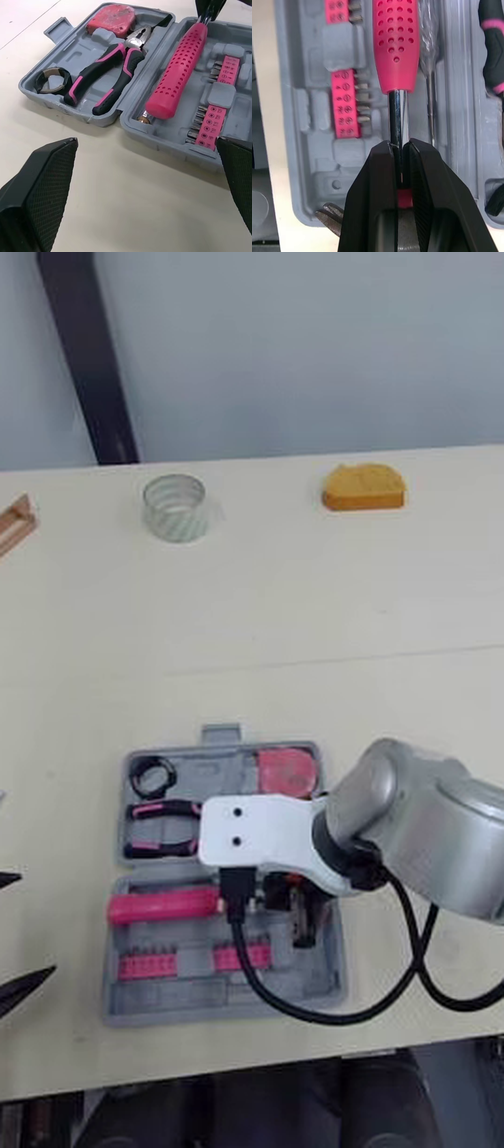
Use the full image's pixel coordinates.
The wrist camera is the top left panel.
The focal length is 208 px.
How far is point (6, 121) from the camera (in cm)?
21.3
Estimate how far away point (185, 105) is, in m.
0.199
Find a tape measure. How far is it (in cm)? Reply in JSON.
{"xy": [112, 16], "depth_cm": 26.9}
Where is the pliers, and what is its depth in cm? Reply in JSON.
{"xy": [91, 74], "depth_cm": 22.2}
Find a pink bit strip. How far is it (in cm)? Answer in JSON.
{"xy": [211, 127], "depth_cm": 17.2}
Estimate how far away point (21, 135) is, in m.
0.200
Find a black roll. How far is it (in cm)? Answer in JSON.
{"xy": [50, 80], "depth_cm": 22.7}
